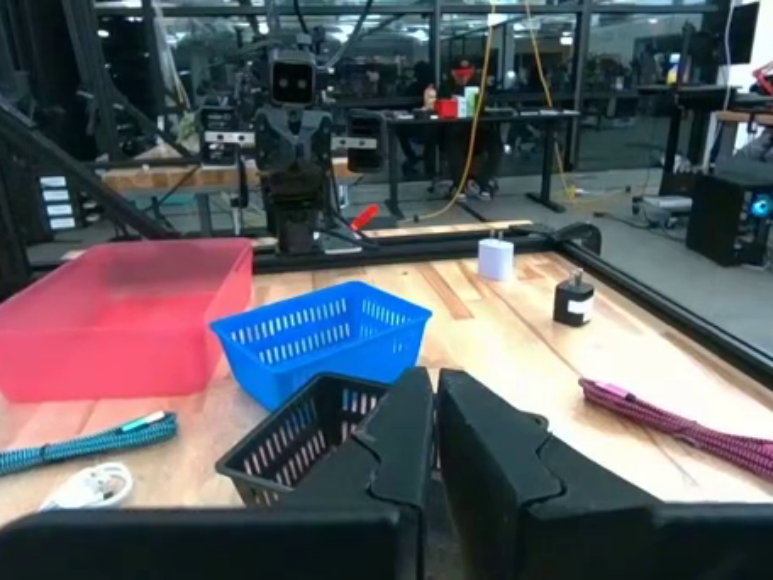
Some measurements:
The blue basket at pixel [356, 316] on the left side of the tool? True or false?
true

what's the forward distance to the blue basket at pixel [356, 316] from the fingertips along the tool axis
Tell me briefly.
Around 40 cm to go.

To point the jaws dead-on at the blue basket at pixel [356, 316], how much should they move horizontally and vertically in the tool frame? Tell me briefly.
You'd move 4 cm to the left and 15 cm down.

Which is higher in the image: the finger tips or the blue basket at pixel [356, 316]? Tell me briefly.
In the image, the blue basket at pixel [356, 316] appears higher than the finger tips.

